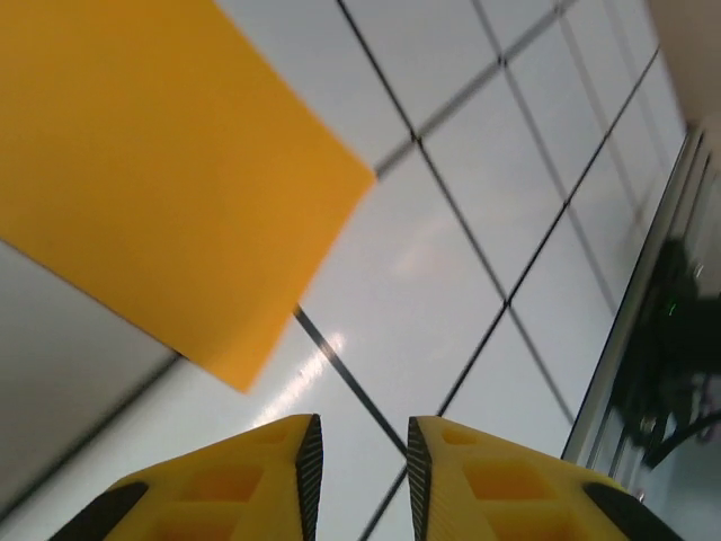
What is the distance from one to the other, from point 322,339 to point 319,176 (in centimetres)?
6.1

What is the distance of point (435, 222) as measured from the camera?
0.684 feet

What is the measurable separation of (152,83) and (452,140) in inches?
5.54

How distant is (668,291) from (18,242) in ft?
1.42

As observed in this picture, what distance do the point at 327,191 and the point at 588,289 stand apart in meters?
0.22

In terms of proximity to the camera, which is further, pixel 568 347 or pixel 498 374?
pixel 568 347

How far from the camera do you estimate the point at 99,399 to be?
0.12 meters

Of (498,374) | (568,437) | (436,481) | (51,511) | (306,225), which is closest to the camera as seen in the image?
(436,481)

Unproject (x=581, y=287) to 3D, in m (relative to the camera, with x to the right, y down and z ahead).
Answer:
(0.149, 0.010, 0.295)

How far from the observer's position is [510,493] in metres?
0.07

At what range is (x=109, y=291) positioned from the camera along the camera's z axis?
12.2cm

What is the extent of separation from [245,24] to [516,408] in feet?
0.71

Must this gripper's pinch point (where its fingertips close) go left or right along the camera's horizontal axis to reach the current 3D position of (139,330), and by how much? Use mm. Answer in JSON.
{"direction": "left", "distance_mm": 64}

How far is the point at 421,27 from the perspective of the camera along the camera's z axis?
21.5cm

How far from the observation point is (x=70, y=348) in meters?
0.12

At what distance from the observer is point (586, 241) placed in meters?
0.31

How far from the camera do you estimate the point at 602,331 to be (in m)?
0.31

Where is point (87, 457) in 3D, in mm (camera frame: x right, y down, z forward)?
(-71, 48, 115)

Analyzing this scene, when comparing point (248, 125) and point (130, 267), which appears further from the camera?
point (248, 125)

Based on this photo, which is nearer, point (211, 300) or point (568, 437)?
point (211, 300)

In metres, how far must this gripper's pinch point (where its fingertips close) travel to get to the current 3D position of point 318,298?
0.08

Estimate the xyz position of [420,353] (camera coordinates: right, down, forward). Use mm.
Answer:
(27, 35, 195)

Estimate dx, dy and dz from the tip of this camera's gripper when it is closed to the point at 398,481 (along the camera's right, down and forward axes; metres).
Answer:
(0.015, 0.051, 0.087)

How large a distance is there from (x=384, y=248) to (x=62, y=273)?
0.11m

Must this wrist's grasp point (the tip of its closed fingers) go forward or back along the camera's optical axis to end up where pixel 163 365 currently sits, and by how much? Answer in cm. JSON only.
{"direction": "forward", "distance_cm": 3.5}

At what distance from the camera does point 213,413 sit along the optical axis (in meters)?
0.14

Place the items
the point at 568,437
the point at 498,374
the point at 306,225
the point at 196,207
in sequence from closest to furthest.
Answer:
the point at 196,207 < the point at 306,225 < the point at 498,374 < the point at 568,437
